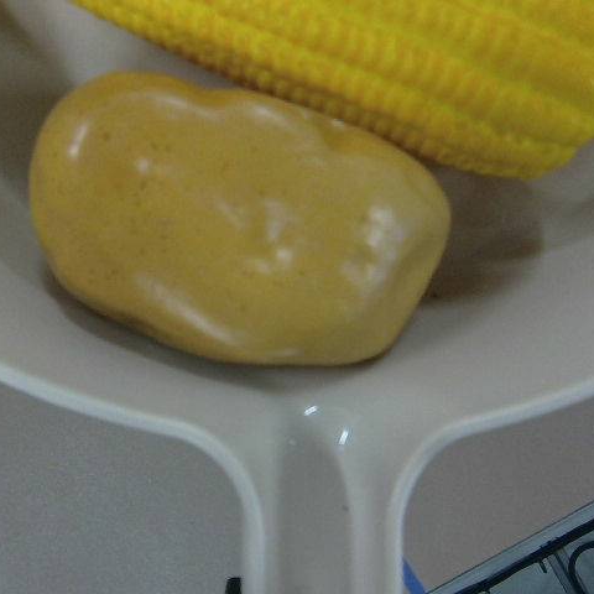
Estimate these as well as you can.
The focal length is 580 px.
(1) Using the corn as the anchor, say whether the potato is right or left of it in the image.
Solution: left
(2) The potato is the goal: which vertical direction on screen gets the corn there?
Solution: down
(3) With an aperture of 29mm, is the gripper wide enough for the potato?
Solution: no
